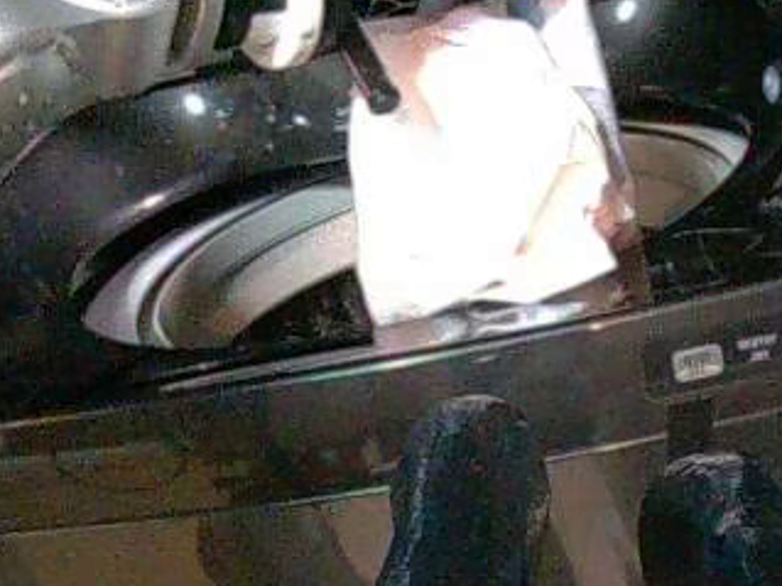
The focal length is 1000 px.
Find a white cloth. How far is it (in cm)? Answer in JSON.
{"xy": [491, 187], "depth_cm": 40.6}
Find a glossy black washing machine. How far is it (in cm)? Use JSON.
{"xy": [72, 464], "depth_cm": 36.4}
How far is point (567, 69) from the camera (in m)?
0.424
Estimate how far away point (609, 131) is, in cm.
42.0
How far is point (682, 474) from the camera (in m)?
0.103
